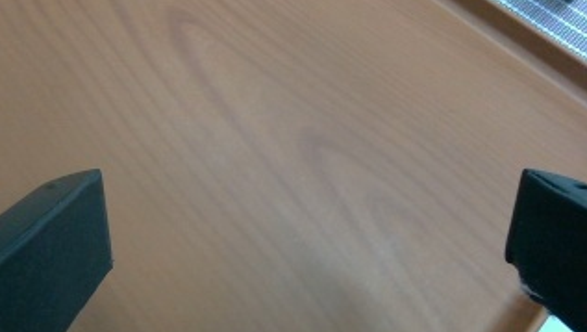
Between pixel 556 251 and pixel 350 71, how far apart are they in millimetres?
136

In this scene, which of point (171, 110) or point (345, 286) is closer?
point (345, 286)

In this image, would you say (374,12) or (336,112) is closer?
(336,112)

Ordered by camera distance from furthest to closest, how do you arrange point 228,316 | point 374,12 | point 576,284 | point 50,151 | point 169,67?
point 374,12 → point 169,67 → point 50,151 → point 228,316 → point 576,284

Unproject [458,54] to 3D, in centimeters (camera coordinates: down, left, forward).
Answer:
(-5.7, -8.4, 20.9)

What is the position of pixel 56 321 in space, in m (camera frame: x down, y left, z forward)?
(0.027, 0.042, 0.069)

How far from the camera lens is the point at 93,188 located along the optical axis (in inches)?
3.16

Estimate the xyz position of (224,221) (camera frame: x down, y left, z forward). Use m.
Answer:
(0.023, 0.029, 0.166)

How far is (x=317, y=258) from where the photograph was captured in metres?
0.163

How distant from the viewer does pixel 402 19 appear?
0.709ft

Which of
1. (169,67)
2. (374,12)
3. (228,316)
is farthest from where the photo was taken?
(374,12)

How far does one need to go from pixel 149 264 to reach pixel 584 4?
0.267 meters

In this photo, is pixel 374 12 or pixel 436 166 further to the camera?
pixel 374 12

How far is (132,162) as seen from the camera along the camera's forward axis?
17.3 cm

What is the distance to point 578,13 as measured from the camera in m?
0.230

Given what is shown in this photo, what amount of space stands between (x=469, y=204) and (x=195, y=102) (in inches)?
5.13

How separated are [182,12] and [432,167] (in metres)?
0.148

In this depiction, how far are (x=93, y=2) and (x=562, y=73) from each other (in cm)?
24.3

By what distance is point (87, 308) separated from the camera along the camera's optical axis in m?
0.148

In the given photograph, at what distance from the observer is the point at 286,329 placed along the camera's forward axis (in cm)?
15.1

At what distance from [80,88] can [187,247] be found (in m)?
0.096

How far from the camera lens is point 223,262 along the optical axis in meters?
0.159

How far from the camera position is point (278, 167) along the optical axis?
177 mm
